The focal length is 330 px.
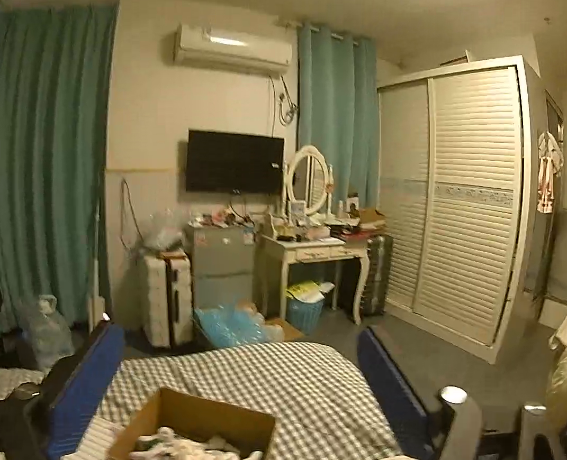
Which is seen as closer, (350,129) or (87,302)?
(87,302)

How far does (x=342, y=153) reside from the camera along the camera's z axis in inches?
104.96

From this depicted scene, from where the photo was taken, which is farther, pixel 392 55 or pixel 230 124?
pixel 392 55

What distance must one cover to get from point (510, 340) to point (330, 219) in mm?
1707

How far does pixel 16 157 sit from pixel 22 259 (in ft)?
2.289

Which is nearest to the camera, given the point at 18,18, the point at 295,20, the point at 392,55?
the point at 18,18

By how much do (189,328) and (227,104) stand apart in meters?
1.554

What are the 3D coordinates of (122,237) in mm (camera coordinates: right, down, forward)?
(-1069, 46, 1995)

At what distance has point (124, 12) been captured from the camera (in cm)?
174.3

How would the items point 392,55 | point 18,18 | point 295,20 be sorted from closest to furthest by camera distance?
point 18,18 < point 295,20 < point 392,55

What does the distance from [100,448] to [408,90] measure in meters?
2.917

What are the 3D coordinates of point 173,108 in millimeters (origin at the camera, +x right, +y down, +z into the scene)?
(-732, -837, 2033)

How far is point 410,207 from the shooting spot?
2571 millimetres

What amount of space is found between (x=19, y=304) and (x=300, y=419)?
2049 millimetres

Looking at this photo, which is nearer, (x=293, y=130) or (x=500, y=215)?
(x=500, y=215)

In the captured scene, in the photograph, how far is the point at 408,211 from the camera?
259.1cm

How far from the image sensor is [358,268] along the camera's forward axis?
98.49 inches

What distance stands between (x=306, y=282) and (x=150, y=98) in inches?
68.45

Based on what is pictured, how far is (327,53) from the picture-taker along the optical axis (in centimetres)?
245.4

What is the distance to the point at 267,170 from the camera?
2.361 m

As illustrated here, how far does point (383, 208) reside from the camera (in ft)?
9.372

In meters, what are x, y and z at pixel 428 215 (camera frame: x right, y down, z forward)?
(1.147, -0.111, 2.397)

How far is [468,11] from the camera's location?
176.8 cm
